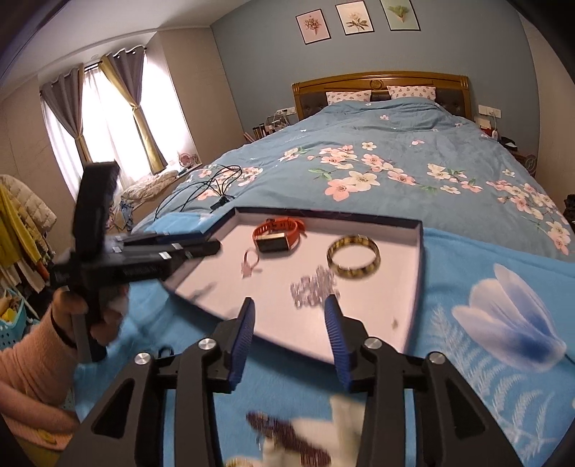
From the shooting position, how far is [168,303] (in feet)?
0.881

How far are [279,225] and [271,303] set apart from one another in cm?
13.5

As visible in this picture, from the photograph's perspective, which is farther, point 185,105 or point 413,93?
point 185,105

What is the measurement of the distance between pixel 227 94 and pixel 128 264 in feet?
10.078

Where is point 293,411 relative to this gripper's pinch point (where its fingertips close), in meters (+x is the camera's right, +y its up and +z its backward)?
(0.002, -0.091, -0.010)

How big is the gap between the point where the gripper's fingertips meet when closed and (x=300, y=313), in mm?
88

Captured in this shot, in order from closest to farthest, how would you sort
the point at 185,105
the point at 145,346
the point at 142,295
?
the point at 145,346 → the point at 142,295 → the point at 185,105

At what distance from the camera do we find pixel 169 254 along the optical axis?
0.544 feet

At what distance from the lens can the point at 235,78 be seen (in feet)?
7.108

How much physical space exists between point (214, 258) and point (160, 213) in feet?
2.546

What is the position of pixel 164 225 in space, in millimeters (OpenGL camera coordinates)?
(-308, 59, -483)

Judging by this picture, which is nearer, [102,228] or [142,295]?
[102,228]

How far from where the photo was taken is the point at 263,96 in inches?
87.33

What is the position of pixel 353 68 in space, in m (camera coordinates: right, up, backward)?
(0.631, 1.753, -1.539)

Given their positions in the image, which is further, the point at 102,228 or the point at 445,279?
the point at 445,279

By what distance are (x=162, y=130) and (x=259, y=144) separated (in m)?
1.693

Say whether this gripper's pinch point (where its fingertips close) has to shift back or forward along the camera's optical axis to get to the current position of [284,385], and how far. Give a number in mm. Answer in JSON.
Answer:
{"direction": "forward", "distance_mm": 29}

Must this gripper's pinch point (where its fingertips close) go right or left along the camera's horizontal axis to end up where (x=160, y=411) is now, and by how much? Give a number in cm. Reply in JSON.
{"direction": "left", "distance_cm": 4.7}

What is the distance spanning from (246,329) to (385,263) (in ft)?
0.616

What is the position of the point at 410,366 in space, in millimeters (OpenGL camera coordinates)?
(46, -45, -66)

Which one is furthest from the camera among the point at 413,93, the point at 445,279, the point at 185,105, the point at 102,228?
the point at 185,105

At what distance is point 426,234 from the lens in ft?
0.793

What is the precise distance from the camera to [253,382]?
16.6cm

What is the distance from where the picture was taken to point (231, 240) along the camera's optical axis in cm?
34.9

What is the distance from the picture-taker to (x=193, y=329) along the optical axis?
0.226 metres

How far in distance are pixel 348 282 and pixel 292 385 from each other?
120mm

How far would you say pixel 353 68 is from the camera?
1.539 metres
